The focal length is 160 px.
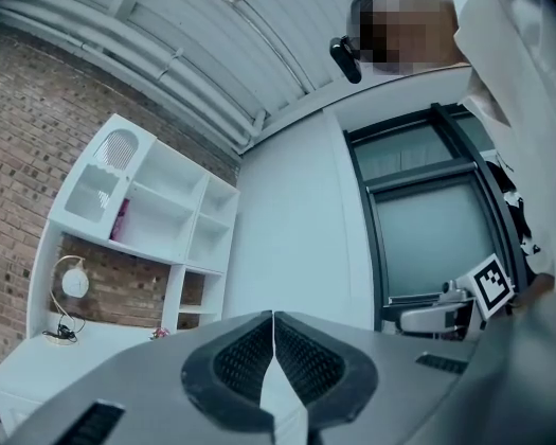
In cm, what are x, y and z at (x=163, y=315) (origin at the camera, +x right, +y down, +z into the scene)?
(-72.8, 58.7, 78.8)

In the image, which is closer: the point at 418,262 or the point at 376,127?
the point at 418,262

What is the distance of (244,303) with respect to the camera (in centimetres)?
105.5

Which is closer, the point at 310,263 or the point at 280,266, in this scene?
the point at 310,263

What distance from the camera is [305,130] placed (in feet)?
4.557

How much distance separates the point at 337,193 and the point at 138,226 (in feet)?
4.180

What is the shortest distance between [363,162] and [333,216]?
2.789 feet

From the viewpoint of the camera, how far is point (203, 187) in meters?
1.020

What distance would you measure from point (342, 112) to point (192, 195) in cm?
146.9

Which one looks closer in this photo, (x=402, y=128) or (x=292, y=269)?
(x=292, y=269)

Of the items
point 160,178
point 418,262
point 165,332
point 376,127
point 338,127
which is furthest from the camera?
point 376,127

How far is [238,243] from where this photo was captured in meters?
1.335

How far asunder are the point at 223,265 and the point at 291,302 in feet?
1.690

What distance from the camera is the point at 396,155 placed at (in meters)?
1.193

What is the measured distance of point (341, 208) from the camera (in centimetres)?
90.0

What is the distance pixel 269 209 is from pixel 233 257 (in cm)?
51.5

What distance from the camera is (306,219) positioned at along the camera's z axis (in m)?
1.019

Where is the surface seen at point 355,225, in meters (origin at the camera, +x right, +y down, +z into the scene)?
(0.412, 0.011, 0.811)

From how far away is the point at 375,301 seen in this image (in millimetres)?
801

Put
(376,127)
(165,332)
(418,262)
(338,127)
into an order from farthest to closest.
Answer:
1. (376,127)
2. (338,127)
3. (418,262)
4. (165,332)

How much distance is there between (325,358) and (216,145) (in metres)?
1.937

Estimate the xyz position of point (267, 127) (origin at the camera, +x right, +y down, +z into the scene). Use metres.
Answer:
(-0.106, -1.008, 1.567)

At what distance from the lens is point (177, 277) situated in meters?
0.811
